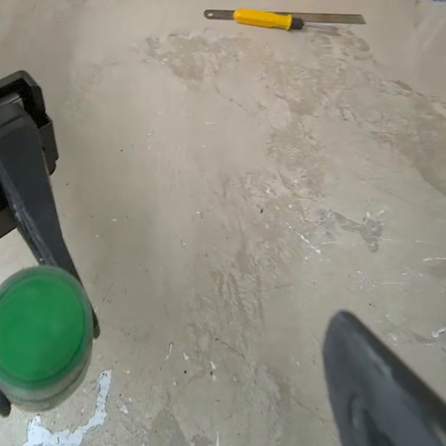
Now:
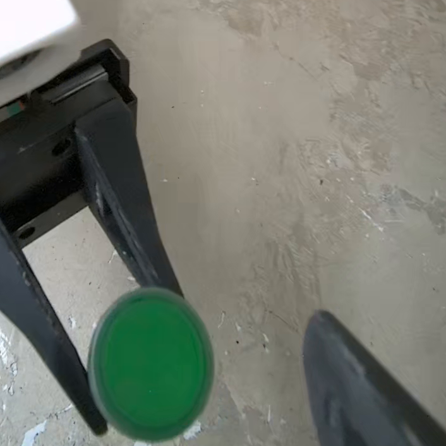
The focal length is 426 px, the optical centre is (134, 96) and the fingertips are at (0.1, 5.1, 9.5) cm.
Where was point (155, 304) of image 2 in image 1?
[45, 279]
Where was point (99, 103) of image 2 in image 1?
[8, 120]
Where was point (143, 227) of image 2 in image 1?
[45, 222]
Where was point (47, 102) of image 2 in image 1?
out of view
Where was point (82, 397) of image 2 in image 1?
out of view
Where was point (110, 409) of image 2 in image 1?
[0, 372]
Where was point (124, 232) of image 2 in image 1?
[28, 228]
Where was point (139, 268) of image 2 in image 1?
[40, 255]
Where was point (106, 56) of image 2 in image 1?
[21, 84]
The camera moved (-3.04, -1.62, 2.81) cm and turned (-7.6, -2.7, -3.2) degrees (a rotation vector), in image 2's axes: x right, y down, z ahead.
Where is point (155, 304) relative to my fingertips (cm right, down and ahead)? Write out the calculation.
In image 1: (45, 279)
Lens distortion: small
Without the rotation = (45, 279) rotated by (7.6, 2.7, 3.2) degrees = (61, 210)
Shift in x = 61 - 155 = -94 px
Pixels from centre = 61 - 134 = -73 px
Depth = (focal length · move right - pixels from centre · move ahead) / shift = (426 · (-3.04) - (-73) · 2.81) / (-94) = (-1295.04 - (-205.13)) / (-94) = -1089.91 / (-94) = 11.6 cm
Right of the camera ≈ 0.6 cm
Down from the camera ≈ 5.3 cm
From the fingertips = (right, down, depth) - fingertips = (0.6, 5.3, 11.6) - (0.1, 5.1, 9.5) = (0.5, 0.2, 2.1) cm
Would the fingertips close on that exact spot? no
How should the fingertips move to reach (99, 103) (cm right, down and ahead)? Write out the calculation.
In image 1: (8, 120)
Lens distortion: small
Without the rotation = (8, 120) rotated by (7.6, 2.7, 3.2) degrees = (30, 57)
Shift in x = 30 - 99 = -69 px
Pixels from centre = 30 - 134 = -104 px
Depth = (focal length · move right - pixels from centre · move ahead) / shift = (426 · (-3.04) - (-104) · 2.81) / (-69) = (-1295.04 - (-292.24)) / (-69) = -1002.8 / (-69) = 14.5 cm
Right of the camera = (x - centre x) · depth / focal length = (99 - 134) · 14.5 / 426 = -1.2 cm
Down from the camera = (y - centre y) · depth / focal length = (103 - 96) · 14.5 / 426 = 0.2 cm
From the fingertips = (right, down, depth) - fingertips = (-1.2, 0.2, 14.5) - (0.1, 5.1, 9.5) = (-1.3, -4.9, 5.0) cm
Would the fingertips close on that exact spot? no
